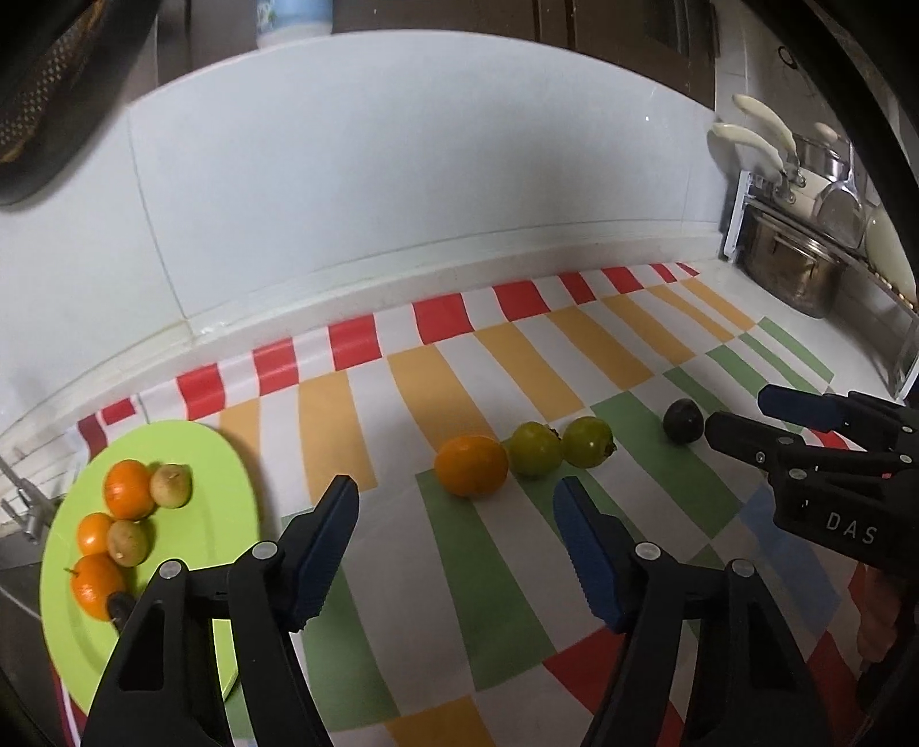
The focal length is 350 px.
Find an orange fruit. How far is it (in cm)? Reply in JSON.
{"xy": [470, 465], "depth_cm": 16.3}
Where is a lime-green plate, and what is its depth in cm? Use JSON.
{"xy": [215, 527], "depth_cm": 14.6}
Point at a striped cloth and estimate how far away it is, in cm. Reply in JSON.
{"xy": [454, 628], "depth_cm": 12.6}
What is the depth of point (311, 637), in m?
0.119
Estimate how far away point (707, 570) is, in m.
0.064
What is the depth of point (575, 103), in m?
0.232
